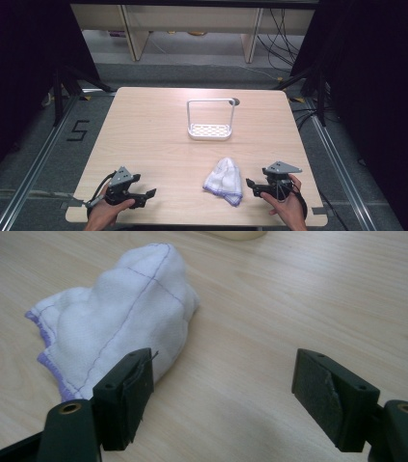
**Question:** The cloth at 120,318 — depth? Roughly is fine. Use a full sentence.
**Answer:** The z-distance from the camera to the cloth at 120,318 is 13 cm.

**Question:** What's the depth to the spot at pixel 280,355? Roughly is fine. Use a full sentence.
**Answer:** Relative to the camera, the spot at pixel 280,355 sits at a depth of 16 cm.

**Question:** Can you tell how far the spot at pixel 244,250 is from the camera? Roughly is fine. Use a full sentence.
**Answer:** From the viewpoint of this photo, the spot at pixel 244,250 is 23 cm away.

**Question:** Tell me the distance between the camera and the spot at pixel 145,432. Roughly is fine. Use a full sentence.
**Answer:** From the look of it, the spot at pixel 145,432 is 13 cm from the camera.

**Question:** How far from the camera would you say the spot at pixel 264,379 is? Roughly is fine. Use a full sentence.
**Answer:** Measured from the camera, the spot at pixel 264,379 is 15 cm away.

